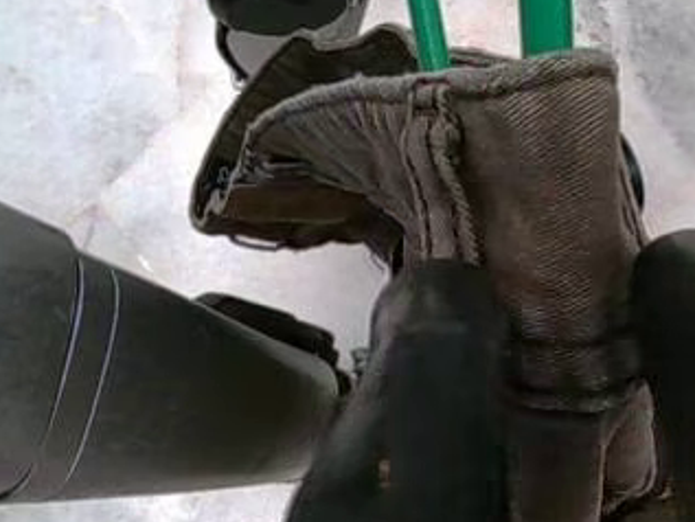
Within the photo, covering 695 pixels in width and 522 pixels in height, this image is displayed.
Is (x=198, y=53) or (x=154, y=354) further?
(x=198, y=53)

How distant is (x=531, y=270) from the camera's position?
92 millimetres

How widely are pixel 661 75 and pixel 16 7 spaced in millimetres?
629

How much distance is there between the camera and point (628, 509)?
0.377ft

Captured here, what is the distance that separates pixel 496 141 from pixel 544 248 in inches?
0.49

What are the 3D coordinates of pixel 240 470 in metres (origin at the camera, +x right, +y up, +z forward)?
(-0.040, -0.080, 0.339)

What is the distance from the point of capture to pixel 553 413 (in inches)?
3.85

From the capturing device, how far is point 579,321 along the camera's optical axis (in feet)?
0.307

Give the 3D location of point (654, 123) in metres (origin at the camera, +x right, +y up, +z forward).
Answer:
(0.287, 0.129, 0.806)

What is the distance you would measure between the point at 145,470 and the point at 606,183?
0.236 m

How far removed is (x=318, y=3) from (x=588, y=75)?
0.412 metres

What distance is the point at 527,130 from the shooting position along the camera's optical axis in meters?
0.087

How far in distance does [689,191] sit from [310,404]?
0.539m

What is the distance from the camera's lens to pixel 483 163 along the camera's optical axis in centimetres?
9.0

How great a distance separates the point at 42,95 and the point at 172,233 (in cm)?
20.2

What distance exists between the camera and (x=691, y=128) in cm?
79.6

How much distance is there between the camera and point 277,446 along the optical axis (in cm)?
35.3

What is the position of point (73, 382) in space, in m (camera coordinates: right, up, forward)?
(-0.075, -0.034, 0.257)

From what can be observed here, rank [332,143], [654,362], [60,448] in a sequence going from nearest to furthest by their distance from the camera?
[654,362] → [332,143] → [60,448]

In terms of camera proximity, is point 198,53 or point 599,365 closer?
point 599,365

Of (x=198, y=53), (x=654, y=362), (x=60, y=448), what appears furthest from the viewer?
(x=198, y=53)

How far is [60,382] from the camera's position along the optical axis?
25.4 centimetres

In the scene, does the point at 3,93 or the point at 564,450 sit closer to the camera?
the point at 564,450
